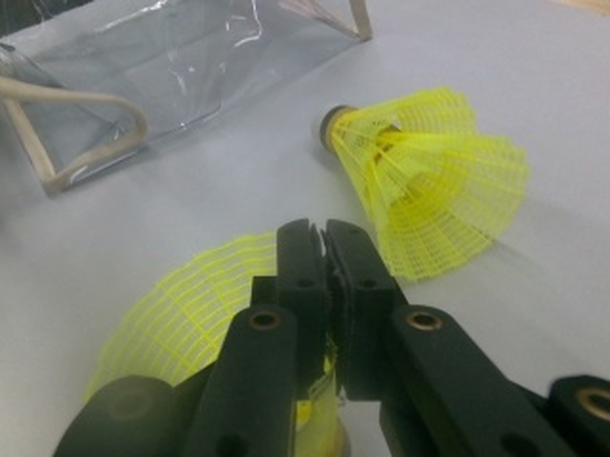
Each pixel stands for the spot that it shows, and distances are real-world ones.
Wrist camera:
The spot at pixel x=521, y=328 and the spot at pixel x=532, y=261: distance? A rough figure will do.
Around 32 mm
Which one is deeper in the image, the spot at pixel x=0, y=256 or the spot at pixel x=351, y=433?
The spot at pixel x=0, y=256
the spot at pixel x=151, y=244 further from lens than the spot at pixel x=487, y=326
(yes/no)
Yes
Could you estimate how far the spot at pixel x=313, y=214 is from the camera? A rough figure will do.
Around 209 mm
How far into the scene is the spot at pixel x=521, y=328, counting from the camera? A rough figure will do.
Around 163 mm
